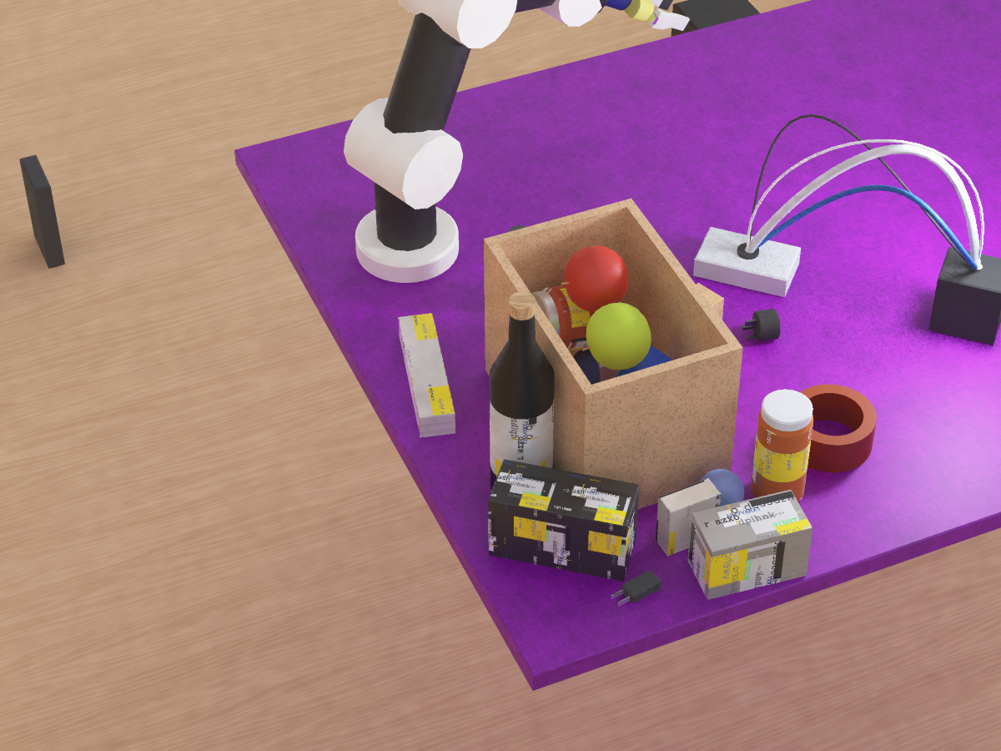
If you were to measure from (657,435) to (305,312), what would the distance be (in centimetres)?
183.0

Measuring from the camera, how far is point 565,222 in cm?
269.2

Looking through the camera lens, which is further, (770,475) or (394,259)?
(394,259)

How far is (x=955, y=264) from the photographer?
2826 mm

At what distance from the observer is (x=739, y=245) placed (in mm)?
2942

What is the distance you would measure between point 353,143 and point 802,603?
4.356 ft

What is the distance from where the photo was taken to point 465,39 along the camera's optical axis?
275.7cm

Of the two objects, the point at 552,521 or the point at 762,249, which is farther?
the point at 762,249

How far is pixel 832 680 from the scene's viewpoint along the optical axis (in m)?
3.620

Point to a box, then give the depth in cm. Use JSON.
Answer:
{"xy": [749, 544], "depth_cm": 248.9}

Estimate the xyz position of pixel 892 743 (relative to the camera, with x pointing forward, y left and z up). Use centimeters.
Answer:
(352.6, -63.5, -59.4)

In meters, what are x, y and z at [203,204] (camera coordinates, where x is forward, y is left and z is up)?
(4.543, 0.619, 0.357)

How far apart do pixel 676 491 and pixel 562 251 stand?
357 mm

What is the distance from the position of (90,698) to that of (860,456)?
1511 millimetres

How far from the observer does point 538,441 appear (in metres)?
2.573

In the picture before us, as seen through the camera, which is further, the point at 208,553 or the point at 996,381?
the point at 208,553

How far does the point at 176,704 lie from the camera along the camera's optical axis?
3.589m

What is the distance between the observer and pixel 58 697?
11.817 feet
